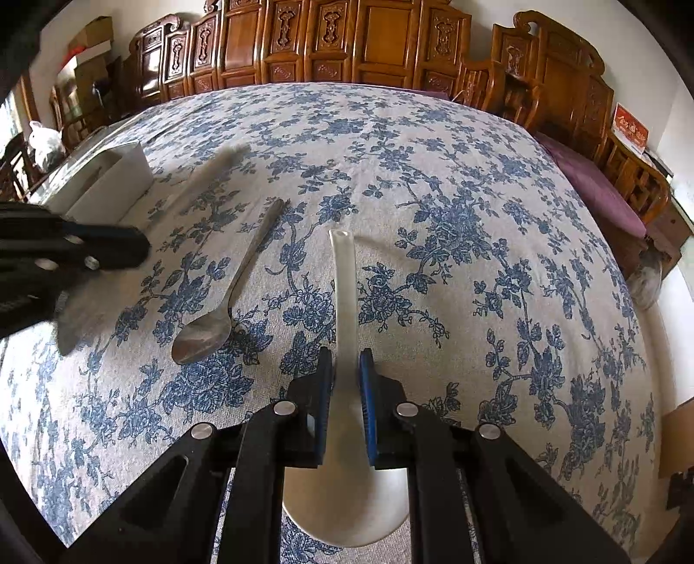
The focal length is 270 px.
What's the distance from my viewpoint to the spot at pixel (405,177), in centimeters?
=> It's 22.5 centimeters away.
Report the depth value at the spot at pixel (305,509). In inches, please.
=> The camera is 3.7 inches from the spot at pixel (305,509).
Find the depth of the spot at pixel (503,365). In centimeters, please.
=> Maybe 12.8 centimeters.
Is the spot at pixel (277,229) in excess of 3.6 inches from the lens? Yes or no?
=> Yes
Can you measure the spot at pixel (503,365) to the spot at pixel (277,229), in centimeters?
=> Roughly 17.0 centimeters.
